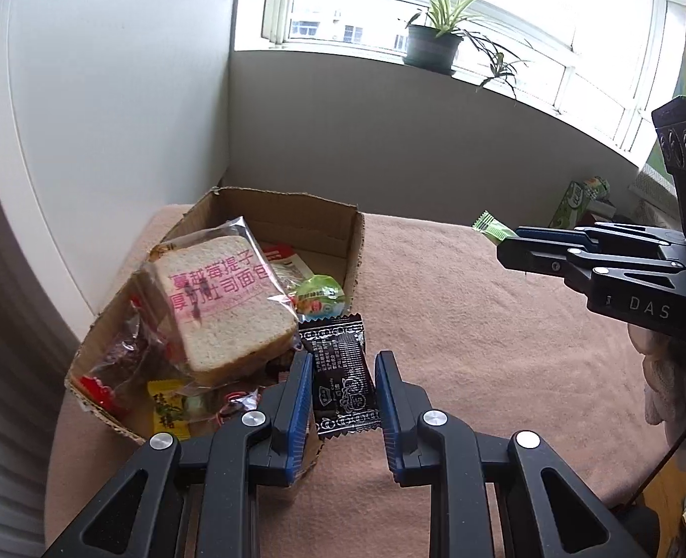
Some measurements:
Q: Let me know the depth of the point at column 536, row 318. Tell me briefly.
A: It's about 0.308 m away.
Q: Let me know the depth of the point at column 523, row 176. Tell me briefly.
A: It's about 0.825 m away.
Q: Let me know the depth of the point at column 594, row 304. Tell me briefly.
A: It's about 0.102 m away.
Q: Let me know the depth of the point at column 224, row 192. Tell me briefly.
A: It's about 0.299 m away.
Q: Let me know the depth of the point at column 308, row 337. Tell me briefly.
A: It's about 0.121 m away.
Q: Let me know the depth of the point at column 470, row 433. Tell me briefly.
A: It's about 0.069 m away.
